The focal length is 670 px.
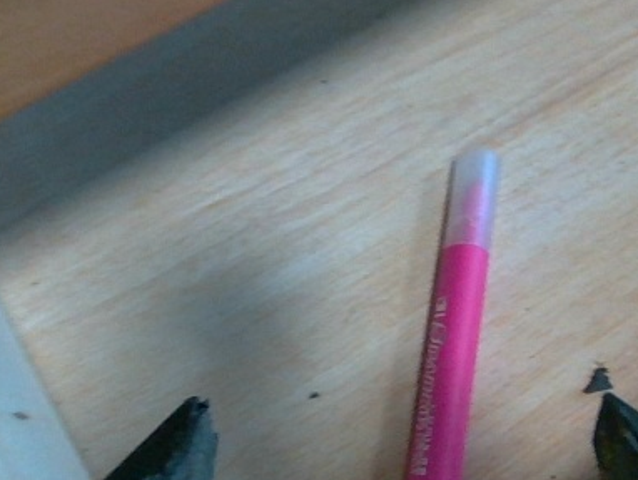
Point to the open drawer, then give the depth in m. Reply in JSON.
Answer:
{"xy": [212, 270], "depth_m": 0.225}

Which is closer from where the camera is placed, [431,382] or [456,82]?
[431,382]

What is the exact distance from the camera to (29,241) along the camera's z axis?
22.5 centimetres

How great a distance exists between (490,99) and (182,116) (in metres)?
0.113

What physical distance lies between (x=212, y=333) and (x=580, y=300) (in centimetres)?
12.2

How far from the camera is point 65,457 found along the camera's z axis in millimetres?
192

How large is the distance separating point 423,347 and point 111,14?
0.141 metres

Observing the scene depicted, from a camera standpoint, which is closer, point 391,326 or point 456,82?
point 391,326

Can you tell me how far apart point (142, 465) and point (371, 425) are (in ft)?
0.442

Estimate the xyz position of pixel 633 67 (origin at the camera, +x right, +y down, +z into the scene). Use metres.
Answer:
(0.120, -0.065, 0.257)

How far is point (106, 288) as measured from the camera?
221 millimetres

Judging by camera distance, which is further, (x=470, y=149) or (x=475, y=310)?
(x=470, y=149)

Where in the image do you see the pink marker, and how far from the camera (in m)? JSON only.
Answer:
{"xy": [445, 368], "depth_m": 0.202}

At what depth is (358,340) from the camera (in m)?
0.217

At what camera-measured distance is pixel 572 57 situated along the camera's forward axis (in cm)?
25.9

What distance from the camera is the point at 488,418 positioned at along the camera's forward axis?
20.5 cm

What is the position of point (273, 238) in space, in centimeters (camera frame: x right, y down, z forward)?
(-1.6, 0.0, 23.0)

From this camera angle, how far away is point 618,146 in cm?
24.3

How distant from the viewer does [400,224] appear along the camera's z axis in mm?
232
